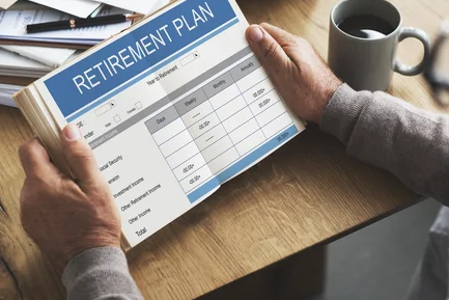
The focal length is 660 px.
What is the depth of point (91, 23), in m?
0.998
